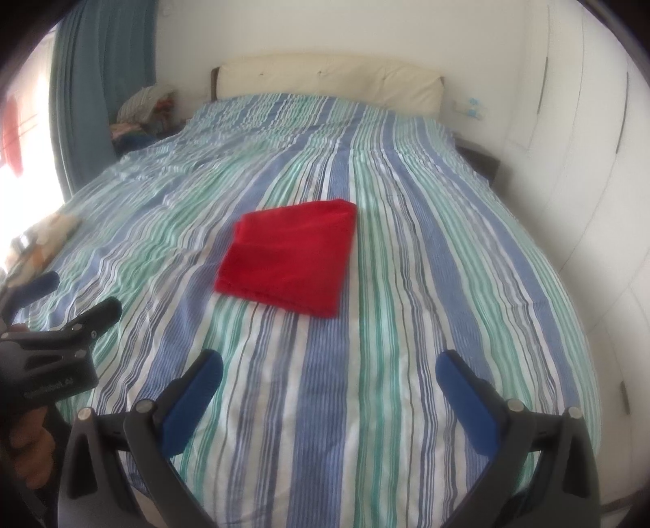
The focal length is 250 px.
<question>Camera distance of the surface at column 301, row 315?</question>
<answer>317 millimetres</answer>
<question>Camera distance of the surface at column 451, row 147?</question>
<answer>1069 millimetres</answer>
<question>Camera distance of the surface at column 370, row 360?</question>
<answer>276 millimetres</answer>
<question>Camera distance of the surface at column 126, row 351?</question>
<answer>247 millimetres</answer>
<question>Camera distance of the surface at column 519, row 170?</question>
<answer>1254 millimetres</answer>
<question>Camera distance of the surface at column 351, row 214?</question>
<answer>451 millimetres</answer>
